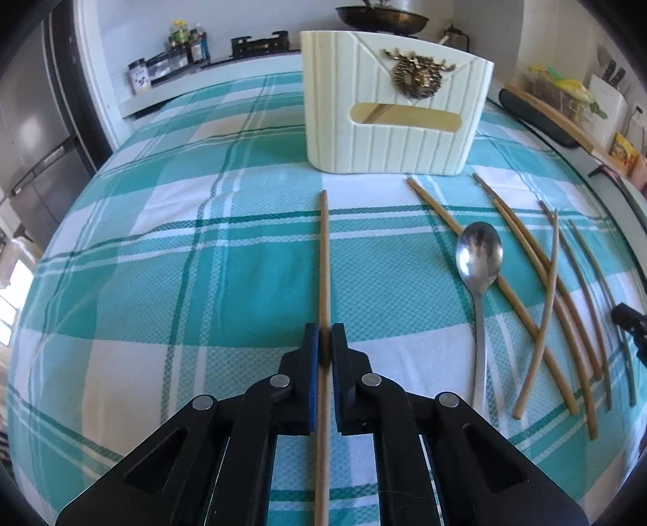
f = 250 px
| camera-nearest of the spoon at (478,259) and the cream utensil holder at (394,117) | the spoon |
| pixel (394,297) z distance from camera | 14 cm |
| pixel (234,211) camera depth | 18 cm |
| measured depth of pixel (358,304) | 14 cm |
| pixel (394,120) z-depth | 16 cm |
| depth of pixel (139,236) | 17 cm |
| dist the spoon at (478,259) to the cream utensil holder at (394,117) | 12 cm |
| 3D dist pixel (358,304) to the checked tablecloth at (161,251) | 15 cm |
